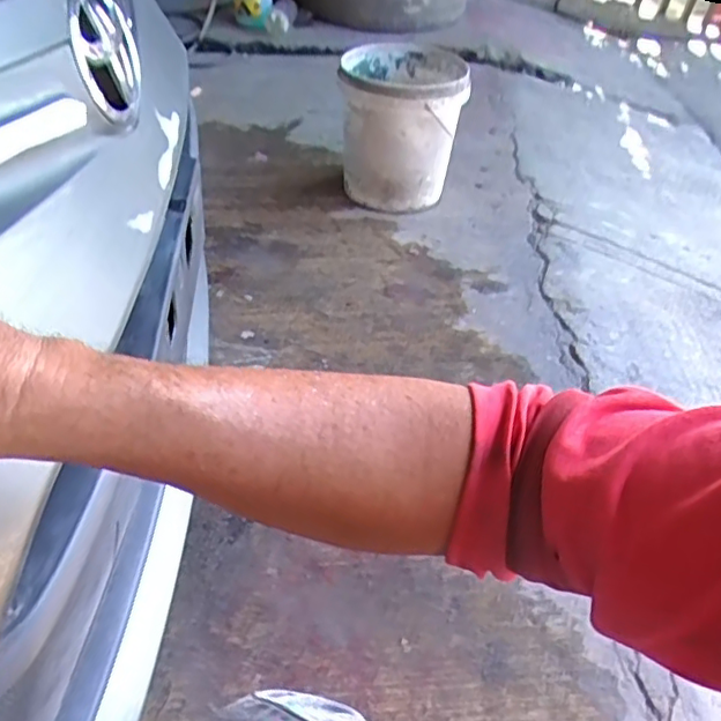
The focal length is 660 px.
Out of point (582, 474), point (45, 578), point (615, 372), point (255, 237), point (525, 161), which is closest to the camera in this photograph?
point (582, 474)

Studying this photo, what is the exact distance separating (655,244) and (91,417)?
1.77 metres

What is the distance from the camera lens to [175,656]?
835 millimetres

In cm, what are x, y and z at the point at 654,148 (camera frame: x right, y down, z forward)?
(108.8, -78.4, 245.9)

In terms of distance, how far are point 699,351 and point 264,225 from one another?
3.250ft

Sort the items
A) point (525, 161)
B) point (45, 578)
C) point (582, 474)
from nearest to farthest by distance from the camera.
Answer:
point (582, 474) → point (45, 578) → point (525, 161)

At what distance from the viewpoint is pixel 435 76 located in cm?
153.8

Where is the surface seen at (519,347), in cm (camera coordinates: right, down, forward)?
(31.0, -2.6, 129.6)

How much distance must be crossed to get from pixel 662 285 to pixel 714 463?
4.714 feet

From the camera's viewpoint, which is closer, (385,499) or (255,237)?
(385,499)

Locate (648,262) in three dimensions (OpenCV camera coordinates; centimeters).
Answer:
(71.2, -24.1, 164.1)

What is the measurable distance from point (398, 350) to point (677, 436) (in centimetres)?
99.4

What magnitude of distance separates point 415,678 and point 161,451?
69.3 centimetres

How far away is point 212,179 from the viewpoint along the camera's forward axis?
173.2 cm

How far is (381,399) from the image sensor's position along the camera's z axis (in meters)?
0.30

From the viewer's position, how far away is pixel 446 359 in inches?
49.09

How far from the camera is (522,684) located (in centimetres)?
82.8

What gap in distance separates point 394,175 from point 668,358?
705mm

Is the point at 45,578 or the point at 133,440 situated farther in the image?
the point at 45,578

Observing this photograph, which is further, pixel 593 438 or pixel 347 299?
pixel 347 299

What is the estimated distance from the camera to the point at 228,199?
166.9 cm

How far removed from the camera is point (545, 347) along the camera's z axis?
4.248 feet

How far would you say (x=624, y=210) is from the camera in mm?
1768
